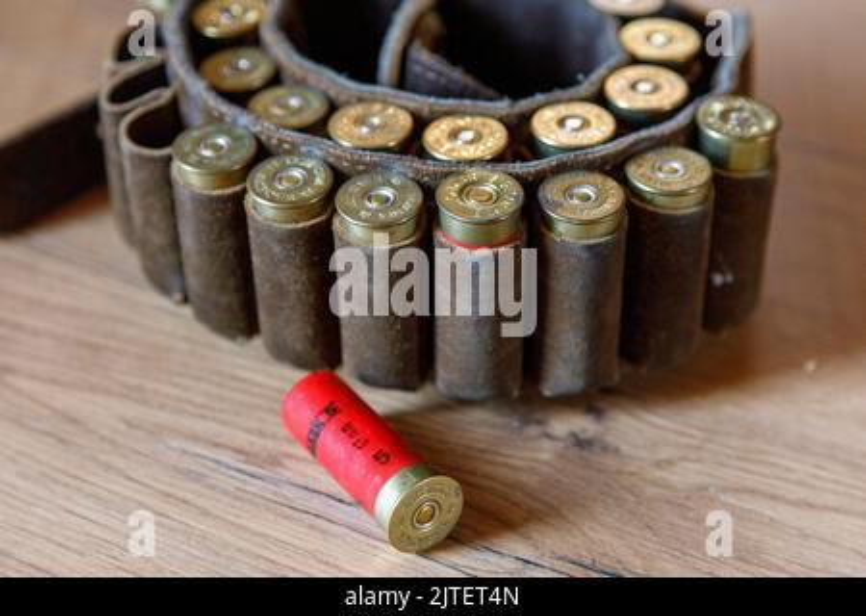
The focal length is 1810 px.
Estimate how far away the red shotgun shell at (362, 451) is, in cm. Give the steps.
Edges: (295, 382), (448, 536)
Actual size ≈ 5.5 cm
Size in the image = √((448 - 295)² + (536 - 382)²) = 217 px
Depth = focal length · actual size / size in the image = 1810 · 5.5 / 217 = 45.9 cm
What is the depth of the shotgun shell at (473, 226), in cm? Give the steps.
Edges: (479, 169), (479, 400)
Actual size ≈ 5.9 cm
Size in the image = 400 - 169 = 231 px
Depth = focal length · actual size / size in the image = 1810 · 5.9 / 231 = 46.2 cm
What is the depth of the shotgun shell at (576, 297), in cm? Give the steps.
Edges: (580, 171), (583, 392)
Actual size ≈ 5.7 cm
Size in the image = √((583 - 580)² + (392 - 171)²) = 221 px
Depth = focal length · actual size / size in the image = 1810 · 5.7 / 221 = 46.7 cm
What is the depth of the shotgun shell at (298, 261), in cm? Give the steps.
Edges: (288, 154), (296, 366)
Actual size ≈ 5.6 cm
Size in the image = √((296 - 288)² + (366 - 154)²) = 212 px
Depth = focal length · actual size / size in the image = 1810 · 5.6 / 212 = 47.8 cm
